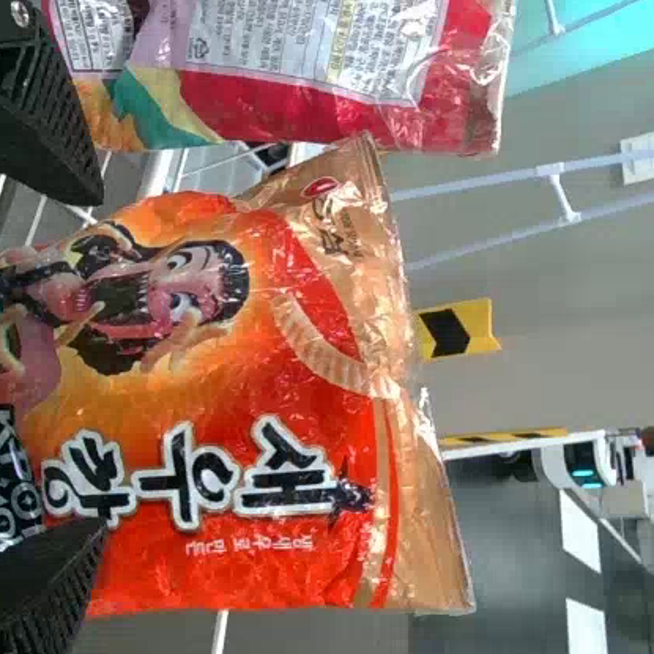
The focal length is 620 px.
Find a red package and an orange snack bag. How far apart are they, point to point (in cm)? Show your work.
Red package: at (177, 63), depth ≈ 26.0 cm
Orange snack bag: at (180, 374), depth ≈ 18.7 cm
Offset in the image plane ≈ 13.1 cm
Depth offset = 26.0 − 18.7 = 7.3 cm
Distance = √(offset in the image plane² + depth offset²) = √(13.1² + 7.3²) = 15.0 cm
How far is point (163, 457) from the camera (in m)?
0.183
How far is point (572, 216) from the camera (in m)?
1.219
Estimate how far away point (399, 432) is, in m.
0.188
